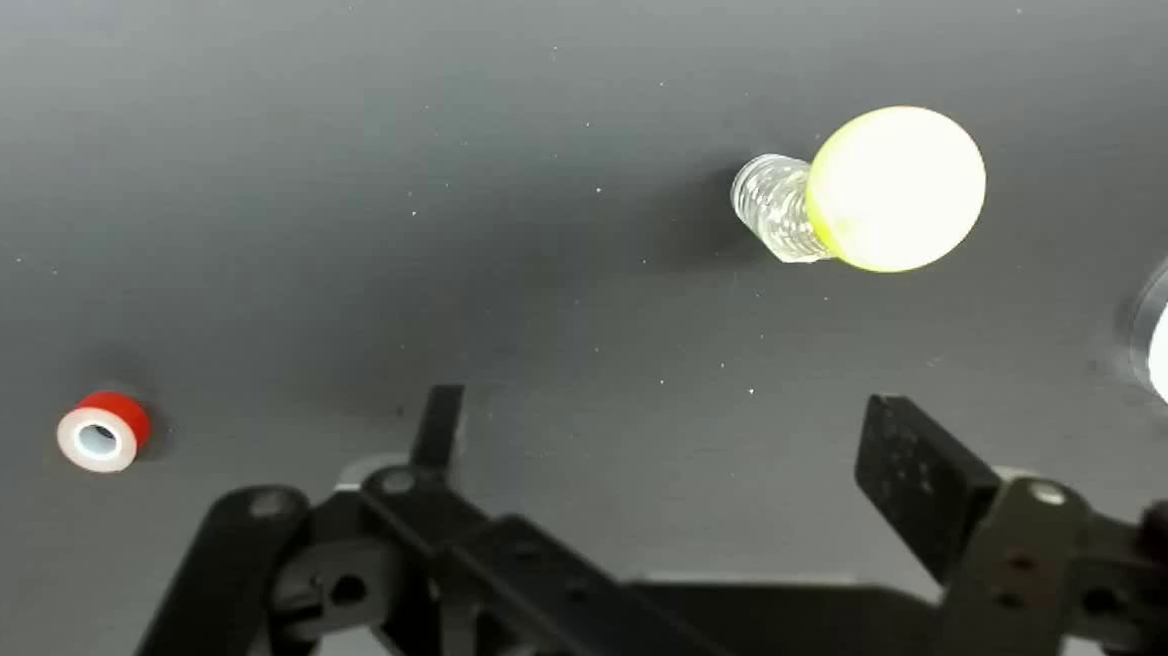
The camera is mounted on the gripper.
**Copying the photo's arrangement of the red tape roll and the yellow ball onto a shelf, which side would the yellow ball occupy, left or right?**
Right

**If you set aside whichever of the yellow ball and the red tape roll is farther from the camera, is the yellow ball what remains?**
Yes

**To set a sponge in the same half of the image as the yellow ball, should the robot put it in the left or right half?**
Right

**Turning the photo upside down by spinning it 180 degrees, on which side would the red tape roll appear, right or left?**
Right

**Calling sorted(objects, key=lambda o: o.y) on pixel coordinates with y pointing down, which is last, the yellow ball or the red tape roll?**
The red tape roll

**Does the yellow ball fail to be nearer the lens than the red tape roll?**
No

